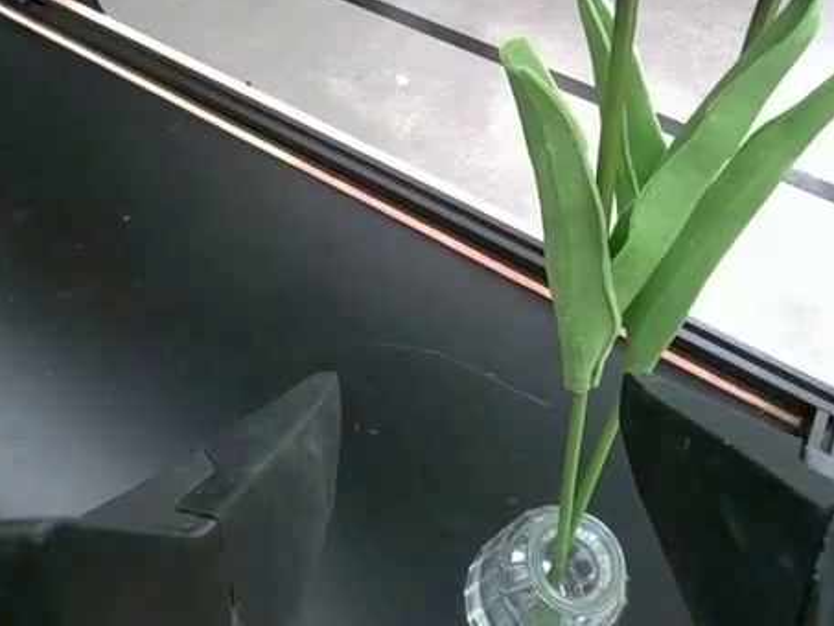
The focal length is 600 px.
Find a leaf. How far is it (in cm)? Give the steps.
Position in the image: (753, 172)
Edge pixels: (625, 353), (828, 80)
Size in pixels = √((828 - 625)² + (353 - 80)²) = 340 px
True size ≈ 8.1 cm
Distance = focal length × true size / size in pixels = 600 × 8.1 / 340 = 14.3 cm
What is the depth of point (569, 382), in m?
0.163
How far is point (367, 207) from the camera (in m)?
0.447
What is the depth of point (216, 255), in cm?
41.7
